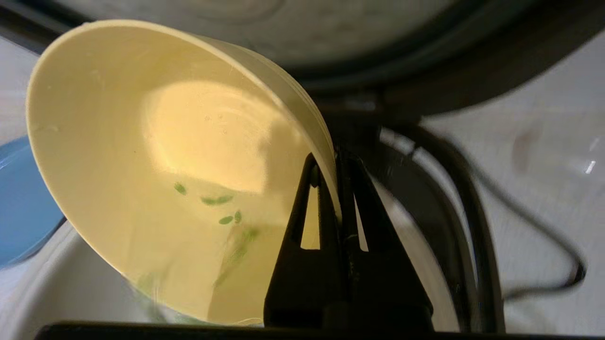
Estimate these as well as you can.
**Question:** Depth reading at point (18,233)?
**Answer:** 41.8 centimeters or so.

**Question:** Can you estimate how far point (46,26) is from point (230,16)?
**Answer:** That's roughly 22.8 centimeters.

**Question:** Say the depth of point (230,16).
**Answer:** Estimated at 31.4 centimeters.

